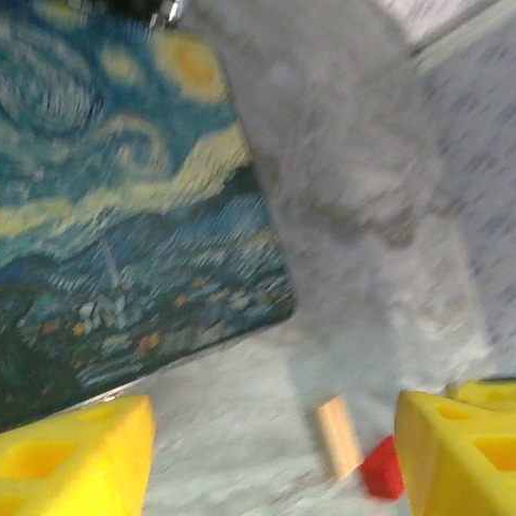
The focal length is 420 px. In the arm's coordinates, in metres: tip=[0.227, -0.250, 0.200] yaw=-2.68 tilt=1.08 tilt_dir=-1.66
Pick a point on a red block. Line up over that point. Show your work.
Red block: pixel (382, 475)
Going straight down, the gripper lands at: (94, 425)
Gap right in the picture ≈ 0.275 m
Gap up in the picture ≈ -0.033 m
Picture right, in the arm's axes = (cos(yaw), sin(yaw)) = (cos(-2.68), sin(-2.68)) = (-0.895, -0.445)
Picture up, in the arm's axes = (-sin(yaw), cos(yaw)) = (0.445, -0.895)
Move = gap right × picture right + gap up × picture up = 0.275 × (-0.895, -0.445) + (-0.033) × (0.445, -0.895) = (-0.261, -0.093) m
New position = tip + move = (0.227, -0.250) + (-0.261, -0.093) = (-0.034, -0.343) m
Length of the move = √((-0.261)² + (-0.093)²) = 0.277 m
Lined up already (within 0.02 m)? 0.277 ≥ 0.02, so no
